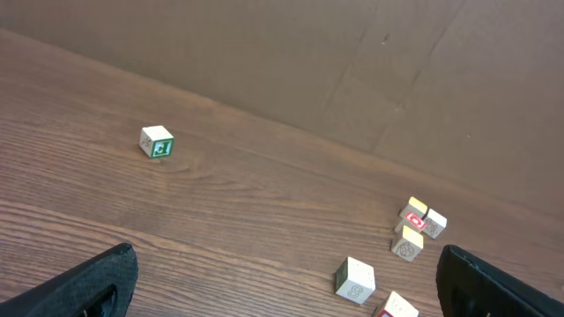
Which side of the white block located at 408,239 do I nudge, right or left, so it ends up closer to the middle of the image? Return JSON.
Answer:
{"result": "right"}
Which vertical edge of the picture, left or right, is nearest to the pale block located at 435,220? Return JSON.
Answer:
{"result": "right"}
